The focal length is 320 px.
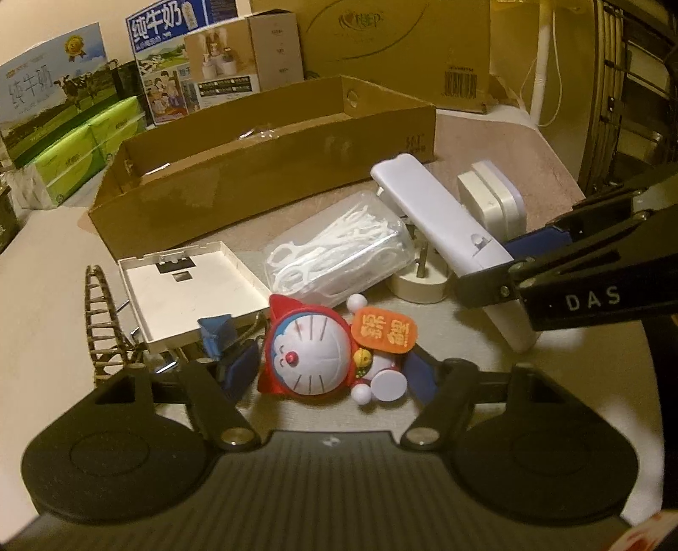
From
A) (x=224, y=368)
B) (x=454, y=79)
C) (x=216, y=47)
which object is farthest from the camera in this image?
(x=454, y=79)

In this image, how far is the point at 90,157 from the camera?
40.8cm

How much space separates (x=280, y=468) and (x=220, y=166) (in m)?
0.219

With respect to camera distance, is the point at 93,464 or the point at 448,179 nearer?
the point at 93,464

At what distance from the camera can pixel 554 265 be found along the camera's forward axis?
0.094m

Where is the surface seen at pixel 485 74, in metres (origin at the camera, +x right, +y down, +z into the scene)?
(0.243, -0.305, 0.386)

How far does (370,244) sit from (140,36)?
0.644 meters

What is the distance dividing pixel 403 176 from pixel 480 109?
0.377 metres

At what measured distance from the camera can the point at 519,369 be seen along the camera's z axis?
3.25 inches

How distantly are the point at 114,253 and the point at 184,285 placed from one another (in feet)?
0.307

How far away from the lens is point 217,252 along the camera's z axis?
233 millimetres

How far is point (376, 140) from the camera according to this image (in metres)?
0.270

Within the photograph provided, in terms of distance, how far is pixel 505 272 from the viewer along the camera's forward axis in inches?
4.74

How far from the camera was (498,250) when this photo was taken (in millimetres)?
162

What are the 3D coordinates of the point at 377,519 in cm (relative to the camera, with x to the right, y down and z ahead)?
(0.7, 4.0, 3.8)

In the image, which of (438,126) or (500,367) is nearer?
(500,367)

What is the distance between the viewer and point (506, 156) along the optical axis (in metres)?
0.324
